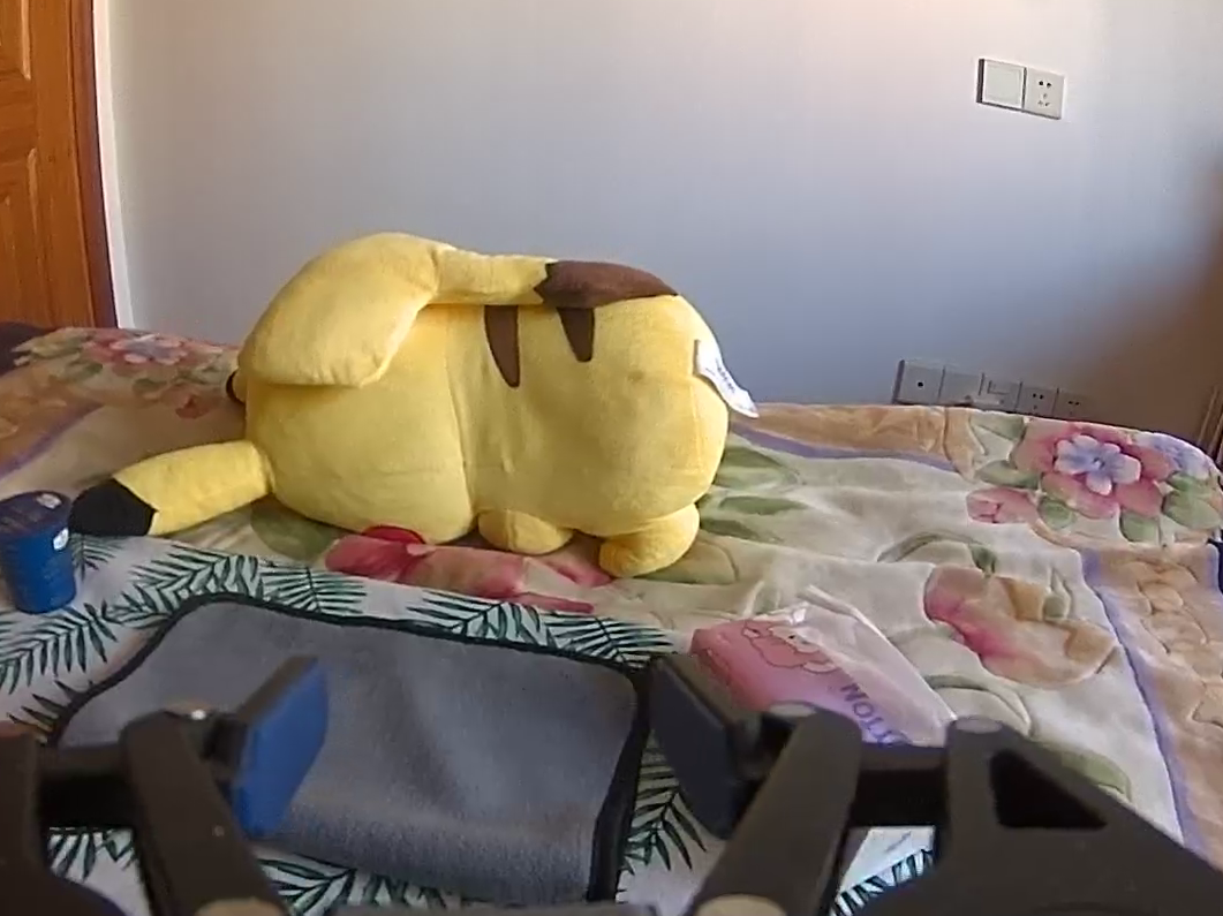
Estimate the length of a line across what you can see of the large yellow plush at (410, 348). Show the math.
Real size ~ 22.1 cm
Endpoints: (396, 525), (420, 238)
Size in pixels = sqrt((420 - 396)**2 + (525 - 238)**2) = 288 px
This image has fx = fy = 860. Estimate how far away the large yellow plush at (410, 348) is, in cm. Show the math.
Distance = focal length * real size / size in pixels = 860 * 22.1 / 288 = 66.0 cm
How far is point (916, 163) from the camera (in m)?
1.335
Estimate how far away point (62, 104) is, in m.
1.594
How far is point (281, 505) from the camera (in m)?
0.683
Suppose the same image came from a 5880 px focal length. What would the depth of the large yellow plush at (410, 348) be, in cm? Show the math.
Distance = focal length * real size / size in pixels = 5880 * 22.1 / 288 = 451.2 cm
